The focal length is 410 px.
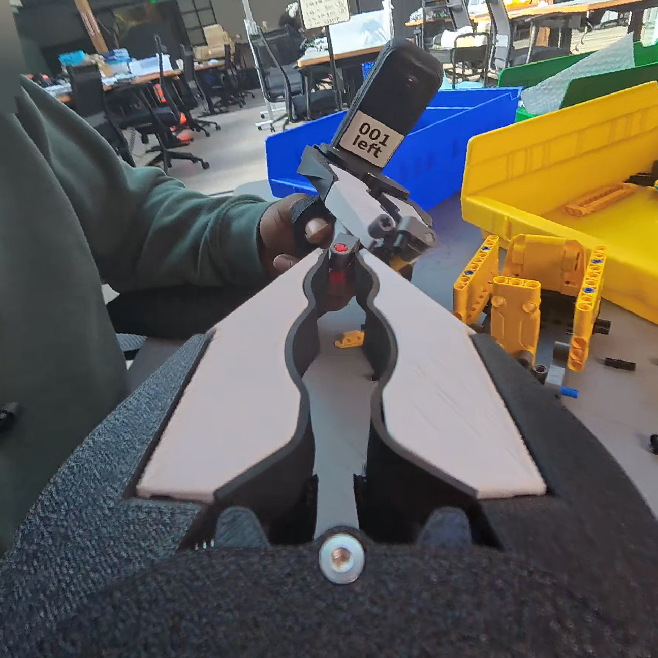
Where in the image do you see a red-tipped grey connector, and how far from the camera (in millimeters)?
(340,258), 142 millimeters

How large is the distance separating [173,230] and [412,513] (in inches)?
14.31

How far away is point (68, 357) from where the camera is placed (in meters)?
0.289

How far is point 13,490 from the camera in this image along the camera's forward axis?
23.2cm

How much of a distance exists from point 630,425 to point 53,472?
0.328m

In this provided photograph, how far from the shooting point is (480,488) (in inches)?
2.57

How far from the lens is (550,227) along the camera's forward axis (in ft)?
1.000

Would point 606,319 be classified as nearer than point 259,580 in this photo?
No

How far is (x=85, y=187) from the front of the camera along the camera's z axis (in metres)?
0.365

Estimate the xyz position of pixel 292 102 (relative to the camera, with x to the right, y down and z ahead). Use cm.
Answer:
(-27.7, -181.4, 309.5)

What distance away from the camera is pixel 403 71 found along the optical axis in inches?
9.81

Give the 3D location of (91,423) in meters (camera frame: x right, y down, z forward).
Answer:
(-0.159, 0.060, 0.292)

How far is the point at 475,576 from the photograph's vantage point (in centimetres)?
5.2

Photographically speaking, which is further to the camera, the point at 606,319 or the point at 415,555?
the point at 606,319

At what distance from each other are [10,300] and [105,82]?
434.3 cm

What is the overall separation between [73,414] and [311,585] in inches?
11.10

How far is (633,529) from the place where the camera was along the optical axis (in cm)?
6.0
